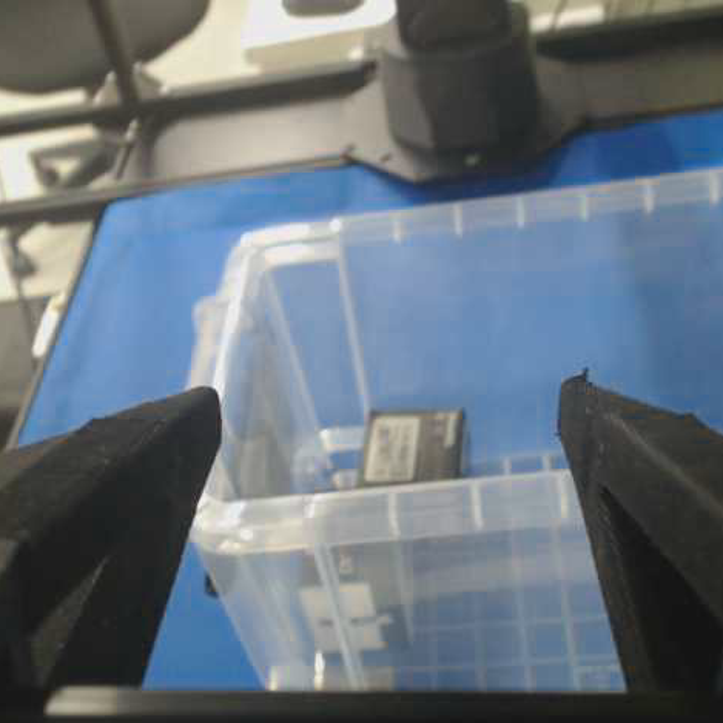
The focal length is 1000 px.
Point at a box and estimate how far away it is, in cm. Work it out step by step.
Location: (413, 447)
Endpoints: (364, 448), (463, 448)
Size in the image = 463 − 364 = 99 px
True size ≈ 5.2 cm
Distance = focal length × true size ÷ size in the image = 1000 × 5.2 ÷ 99 = 52.5 cm
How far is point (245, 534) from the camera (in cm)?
35.8
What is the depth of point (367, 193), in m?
0.771
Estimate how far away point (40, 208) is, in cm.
83.4
